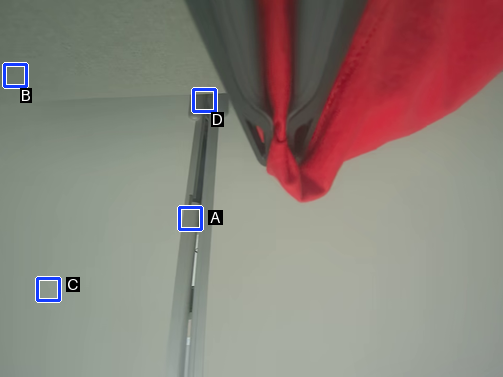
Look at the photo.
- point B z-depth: 424 mm.
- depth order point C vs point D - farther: Point D.
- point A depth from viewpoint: 656 mm.
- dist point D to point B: 432 mm.
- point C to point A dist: 345 mm.
